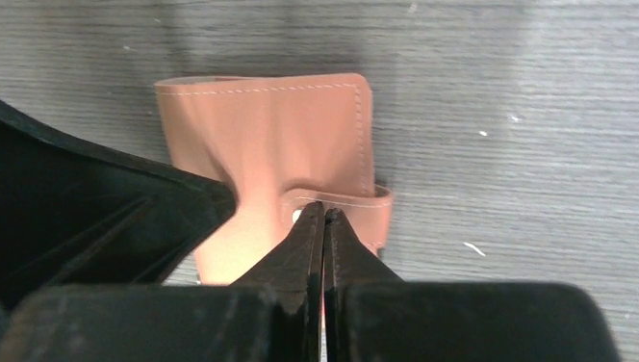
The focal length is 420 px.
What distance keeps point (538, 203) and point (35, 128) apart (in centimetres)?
16.2

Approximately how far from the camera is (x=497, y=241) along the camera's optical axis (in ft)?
0.55

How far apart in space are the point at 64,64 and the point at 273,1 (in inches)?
3.53

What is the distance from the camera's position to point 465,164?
0.15 meters

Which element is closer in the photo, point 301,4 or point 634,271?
point 301,4

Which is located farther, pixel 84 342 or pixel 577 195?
pixel 577 195

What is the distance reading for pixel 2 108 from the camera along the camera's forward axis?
0.291 ft

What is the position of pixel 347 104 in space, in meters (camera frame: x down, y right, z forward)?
(-0.025, 0.009, 0.135)

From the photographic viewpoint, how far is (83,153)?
0.11 m

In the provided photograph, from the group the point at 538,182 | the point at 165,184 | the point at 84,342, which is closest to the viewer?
the point at 84,342

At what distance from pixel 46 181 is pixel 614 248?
194 mm

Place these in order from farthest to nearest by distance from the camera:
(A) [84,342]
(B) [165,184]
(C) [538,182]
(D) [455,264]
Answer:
(D) [455,264], (C) [538,182], (B) [165,184], (A) [84,342]

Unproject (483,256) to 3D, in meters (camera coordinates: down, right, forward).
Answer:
(0.031, 0.068, 0.172)

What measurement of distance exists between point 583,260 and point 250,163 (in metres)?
0.14

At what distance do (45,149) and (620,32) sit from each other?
169mm

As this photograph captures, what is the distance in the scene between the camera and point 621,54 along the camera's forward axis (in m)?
0.13

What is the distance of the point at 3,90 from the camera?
17.5 cm

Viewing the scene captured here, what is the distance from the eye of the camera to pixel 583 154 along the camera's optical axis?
146mm

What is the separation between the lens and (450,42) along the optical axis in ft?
0.45

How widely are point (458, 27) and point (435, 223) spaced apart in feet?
0.25

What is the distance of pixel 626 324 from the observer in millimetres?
175

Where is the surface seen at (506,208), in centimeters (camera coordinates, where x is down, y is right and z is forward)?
(1.1, 7.3, 16.0)

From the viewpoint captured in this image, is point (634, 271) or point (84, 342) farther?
point (634, 271)
